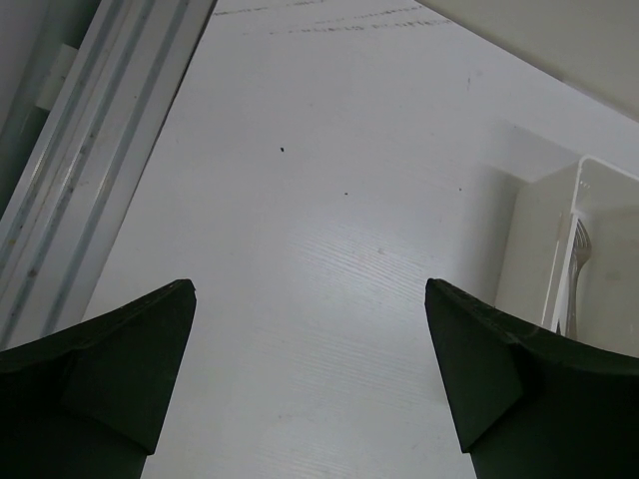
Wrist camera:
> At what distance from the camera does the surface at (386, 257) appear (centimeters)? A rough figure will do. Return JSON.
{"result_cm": 42}
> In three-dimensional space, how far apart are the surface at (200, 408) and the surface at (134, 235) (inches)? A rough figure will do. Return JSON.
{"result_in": 7}
